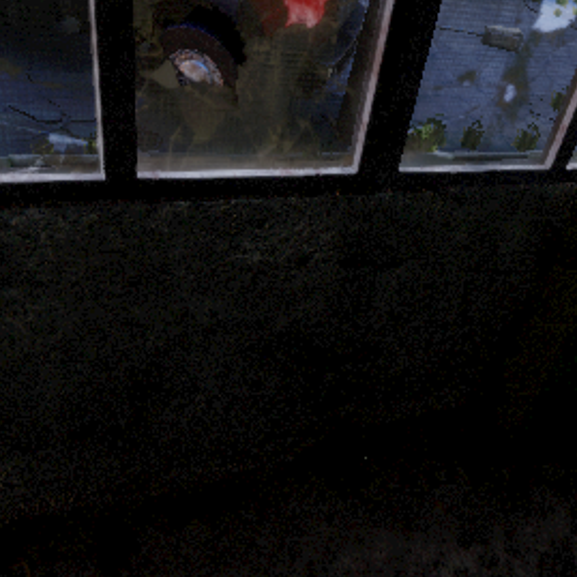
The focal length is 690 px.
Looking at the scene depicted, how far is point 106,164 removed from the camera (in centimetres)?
344

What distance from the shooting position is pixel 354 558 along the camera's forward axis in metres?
4.97

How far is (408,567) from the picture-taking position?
4942 mm

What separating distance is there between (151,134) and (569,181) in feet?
19.8

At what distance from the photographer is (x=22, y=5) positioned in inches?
380

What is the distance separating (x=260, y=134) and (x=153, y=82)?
1.55 meters

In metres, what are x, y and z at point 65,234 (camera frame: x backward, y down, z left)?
(-3.54, -0.21, 1.00)

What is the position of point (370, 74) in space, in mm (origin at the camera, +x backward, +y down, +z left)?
(-3691, -1064, -452)

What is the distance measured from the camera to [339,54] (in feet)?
31.1

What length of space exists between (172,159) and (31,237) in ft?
19.6

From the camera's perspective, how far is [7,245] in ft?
11.4

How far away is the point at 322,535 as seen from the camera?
5.11m

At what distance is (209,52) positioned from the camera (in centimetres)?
953

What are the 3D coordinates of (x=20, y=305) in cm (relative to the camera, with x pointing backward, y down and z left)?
(-369, 12, 127)

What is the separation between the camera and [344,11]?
9164 mm
